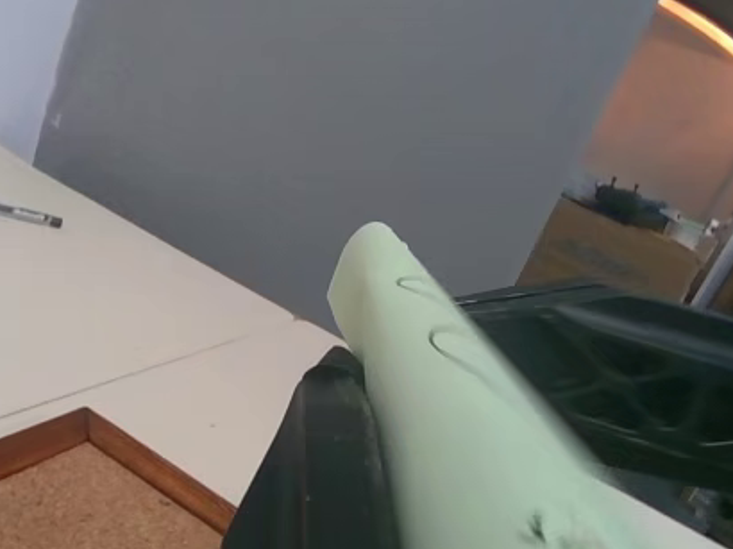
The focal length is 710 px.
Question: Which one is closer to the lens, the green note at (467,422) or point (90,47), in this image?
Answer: The green note at (467,422)

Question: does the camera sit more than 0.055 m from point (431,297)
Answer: Yep

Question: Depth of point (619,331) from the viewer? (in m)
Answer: 0.104 m

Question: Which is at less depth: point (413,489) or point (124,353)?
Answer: Point (413,489)

